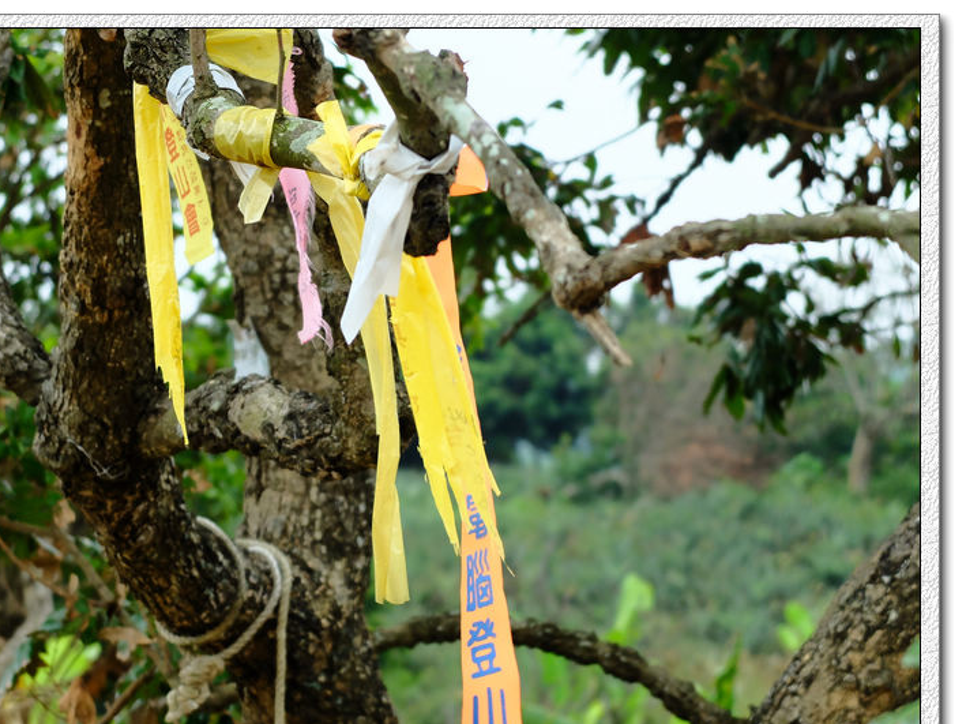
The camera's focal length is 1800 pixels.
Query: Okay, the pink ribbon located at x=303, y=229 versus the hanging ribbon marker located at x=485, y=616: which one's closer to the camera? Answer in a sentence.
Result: The pink ribbon sits closer.
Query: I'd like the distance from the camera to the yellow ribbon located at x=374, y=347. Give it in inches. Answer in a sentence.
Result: It's 41.3 in away.
